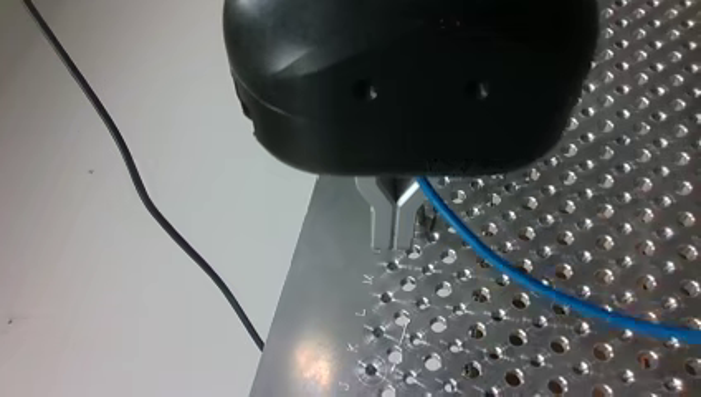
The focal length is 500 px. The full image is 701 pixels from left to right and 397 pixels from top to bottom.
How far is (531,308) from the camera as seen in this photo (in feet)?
0.861

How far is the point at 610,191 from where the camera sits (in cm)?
28.6

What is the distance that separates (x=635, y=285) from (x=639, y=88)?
0.133 m

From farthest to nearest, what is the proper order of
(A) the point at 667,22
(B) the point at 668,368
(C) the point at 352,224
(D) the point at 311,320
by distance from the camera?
(A) the point at 667,22 > (C) the point at 352,224 > (D) the point at 311,320 > (B) the point at 668,368

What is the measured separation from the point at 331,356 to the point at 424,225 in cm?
9.1

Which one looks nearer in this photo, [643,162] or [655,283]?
[655,283]

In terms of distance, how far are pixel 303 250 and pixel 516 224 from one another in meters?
0.126

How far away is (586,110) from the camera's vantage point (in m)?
0.315

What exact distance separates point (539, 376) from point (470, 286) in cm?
5.5

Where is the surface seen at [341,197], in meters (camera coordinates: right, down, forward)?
(-0.009, -0.010, 0.318)

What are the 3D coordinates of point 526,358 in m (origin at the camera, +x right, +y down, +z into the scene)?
(0.085, 0.072, 0.251)

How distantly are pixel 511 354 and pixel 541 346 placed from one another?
1.5cm

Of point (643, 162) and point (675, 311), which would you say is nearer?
point (675, 311)

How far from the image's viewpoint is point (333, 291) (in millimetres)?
287

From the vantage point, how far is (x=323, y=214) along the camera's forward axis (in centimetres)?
31.4

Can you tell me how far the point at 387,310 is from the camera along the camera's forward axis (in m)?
0.277

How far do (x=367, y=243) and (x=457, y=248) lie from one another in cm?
5.2

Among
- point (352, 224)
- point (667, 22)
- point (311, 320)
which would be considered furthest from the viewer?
point (667, 22)

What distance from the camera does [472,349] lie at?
0.848 ft

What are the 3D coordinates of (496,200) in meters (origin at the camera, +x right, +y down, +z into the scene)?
(0.083, -0.008, 0.296)

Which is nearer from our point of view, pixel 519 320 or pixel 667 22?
pixel 519 320

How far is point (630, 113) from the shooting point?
309 millimetres

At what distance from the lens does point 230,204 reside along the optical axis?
0.429 m
